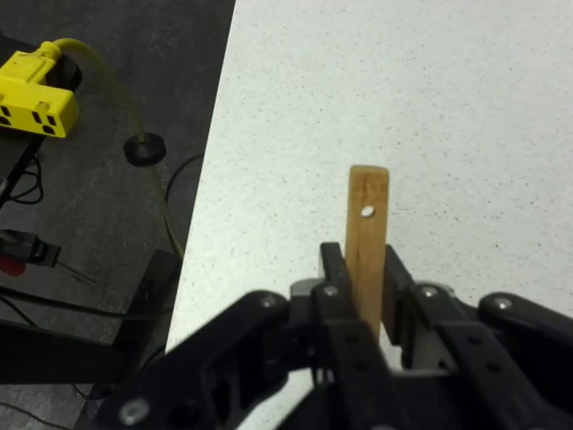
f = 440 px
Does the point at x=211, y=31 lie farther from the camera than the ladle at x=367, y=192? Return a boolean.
true
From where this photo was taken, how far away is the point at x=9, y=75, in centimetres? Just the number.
36.6
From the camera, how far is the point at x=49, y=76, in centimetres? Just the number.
39.4
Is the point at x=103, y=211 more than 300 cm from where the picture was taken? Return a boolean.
false
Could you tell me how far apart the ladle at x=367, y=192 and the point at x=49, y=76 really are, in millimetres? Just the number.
366
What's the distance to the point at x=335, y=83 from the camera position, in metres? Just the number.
0.417
